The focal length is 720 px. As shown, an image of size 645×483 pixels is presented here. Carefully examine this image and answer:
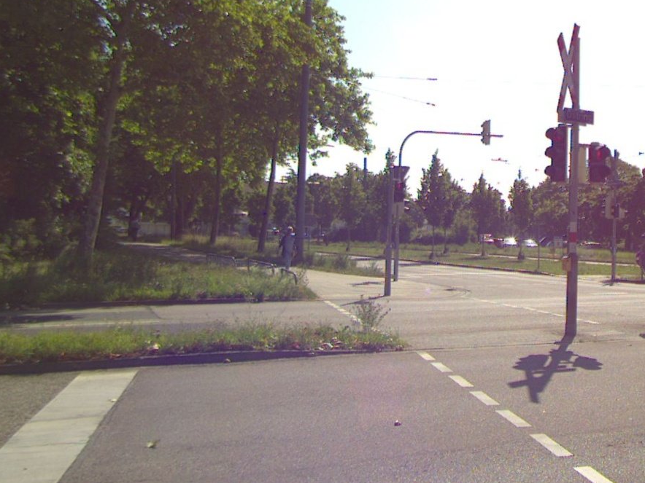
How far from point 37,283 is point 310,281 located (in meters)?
6.76

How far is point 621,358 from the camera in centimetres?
788

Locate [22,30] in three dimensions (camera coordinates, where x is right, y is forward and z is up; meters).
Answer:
(-9.58, 25.27, 6.65)

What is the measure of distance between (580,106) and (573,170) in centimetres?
93

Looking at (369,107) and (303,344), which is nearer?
(303,344)

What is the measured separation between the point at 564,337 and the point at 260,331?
3.96 metres

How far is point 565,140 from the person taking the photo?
1016 centimetres

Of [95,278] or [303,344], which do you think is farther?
[95,278]

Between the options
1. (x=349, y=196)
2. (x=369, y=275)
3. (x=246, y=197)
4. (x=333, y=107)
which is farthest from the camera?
(x=246, y=197)

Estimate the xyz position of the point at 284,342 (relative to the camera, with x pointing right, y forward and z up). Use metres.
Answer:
(-0.39, 8.33, -1.10)

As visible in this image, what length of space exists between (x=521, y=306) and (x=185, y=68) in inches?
457

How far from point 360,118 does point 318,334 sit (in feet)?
92.3

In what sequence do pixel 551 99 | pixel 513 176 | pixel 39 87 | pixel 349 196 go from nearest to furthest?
pixel 551 99
pixel 39 87
pixel 513 176
pixel 349 196

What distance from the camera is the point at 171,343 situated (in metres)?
7.96

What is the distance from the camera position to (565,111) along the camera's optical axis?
10.2 meters

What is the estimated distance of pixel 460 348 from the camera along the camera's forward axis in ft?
27.5

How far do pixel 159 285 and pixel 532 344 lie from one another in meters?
9.78

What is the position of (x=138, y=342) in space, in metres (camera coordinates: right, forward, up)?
(-1.86, 7.93, -1.00)

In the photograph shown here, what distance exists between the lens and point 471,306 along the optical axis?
13.9m

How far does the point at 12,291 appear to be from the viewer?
15332 millimetres

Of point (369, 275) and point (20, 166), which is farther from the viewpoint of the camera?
point (20, 166)

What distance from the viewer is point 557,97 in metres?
10.5

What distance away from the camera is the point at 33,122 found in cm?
2818
